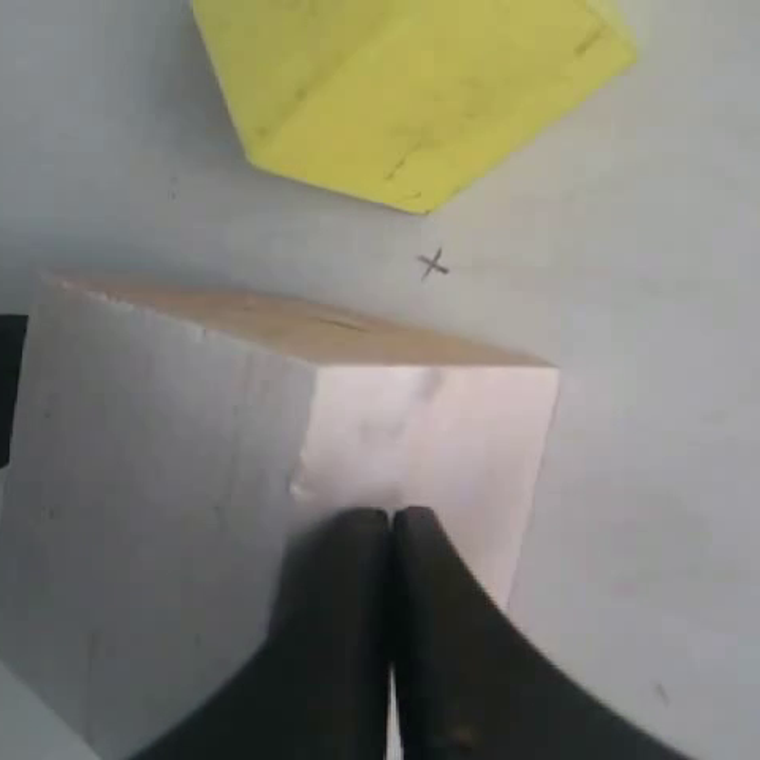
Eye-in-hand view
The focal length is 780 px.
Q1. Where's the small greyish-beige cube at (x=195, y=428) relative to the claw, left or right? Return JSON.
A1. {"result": "left"}

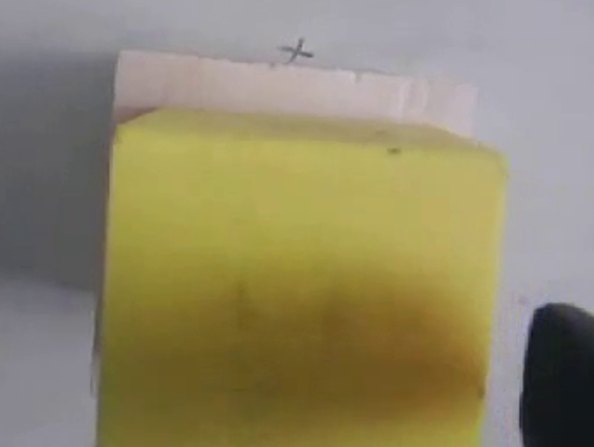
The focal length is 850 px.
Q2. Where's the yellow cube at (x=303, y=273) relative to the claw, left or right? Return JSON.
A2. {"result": "right"}

